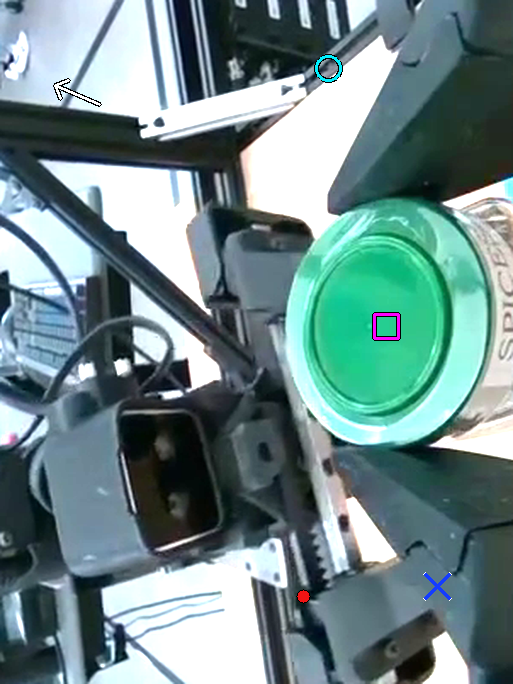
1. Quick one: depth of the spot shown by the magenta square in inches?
approx. 3.5 inches
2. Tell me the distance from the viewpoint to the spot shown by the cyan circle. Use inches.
approx. 18.0 inches
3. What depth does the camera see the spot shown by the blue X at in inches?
approx. 2.5 inches
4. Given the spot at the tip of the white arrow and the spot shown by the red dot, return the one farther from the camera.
the spot at the tip of the white arrow
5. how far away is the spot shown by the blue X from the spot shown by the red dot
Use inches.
approx. 5.1 inches
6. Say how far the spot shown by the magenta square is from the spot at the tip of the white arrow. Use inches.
approx. 162.0 inches
